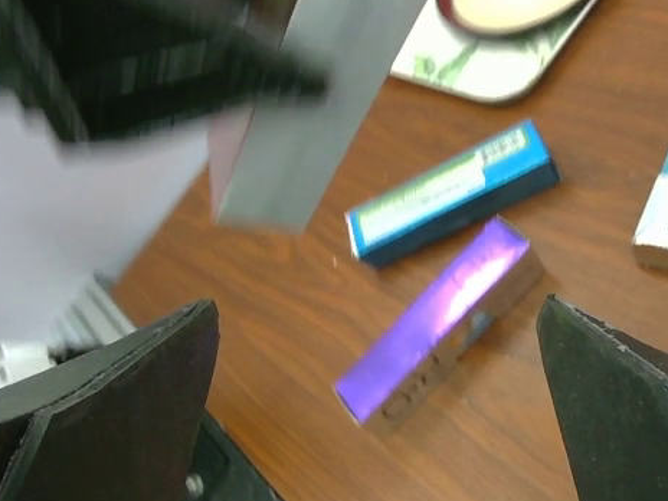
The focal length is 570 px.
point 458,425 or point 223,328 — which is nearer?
point 458,425

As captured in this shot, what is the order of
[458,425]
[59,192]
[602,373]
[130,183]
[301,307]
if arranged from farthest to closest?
[130,183] → [59,192] → [301,307] → [458,425] → [602,373]

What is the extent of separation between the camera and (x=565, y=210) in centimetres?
45.8

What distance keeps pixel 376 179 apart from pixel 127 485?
1.685 ft

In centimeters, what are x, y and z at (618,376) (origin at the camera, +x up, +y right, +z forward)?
(-2.2, 5.0, 9.6)

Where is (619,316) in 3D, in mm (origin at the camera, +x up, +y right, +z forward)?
(-48, 208, 395)

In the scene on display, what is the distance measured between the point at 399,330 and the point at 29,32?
1.104 ft

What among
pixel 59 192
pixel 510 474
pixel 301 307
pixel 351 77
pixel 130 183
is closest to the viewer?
pixel 351 77

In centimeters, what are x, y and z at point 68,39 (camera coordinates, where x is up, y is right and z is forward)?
(5.8, -7.3, 16.1)

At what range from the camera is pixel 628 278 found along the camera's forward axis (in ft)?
1.323

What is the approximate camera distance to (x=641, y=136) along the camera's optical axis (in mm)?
448

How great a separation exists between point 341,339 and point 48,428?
45.3 centimetres

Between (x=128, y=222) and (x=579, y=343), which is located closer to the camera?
(x=579, y=343)

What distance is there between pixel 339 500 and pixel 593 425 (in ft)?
1.269

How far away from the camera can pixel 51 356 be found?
51.1cm

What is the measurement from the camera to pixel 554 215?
0.461 metres

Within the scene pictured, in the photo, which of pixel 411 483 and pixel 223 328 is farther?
pixel 223 328

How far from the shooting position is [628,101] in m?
0.470

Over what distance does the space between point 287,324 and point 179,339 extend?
0.449 meters

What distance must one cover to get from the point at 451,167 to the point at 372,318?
15.4 centimetres

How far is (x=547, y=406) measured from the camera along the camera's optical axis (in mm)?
395

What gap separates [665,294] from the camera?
383mm

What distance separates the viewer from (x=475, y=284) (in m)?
0.418
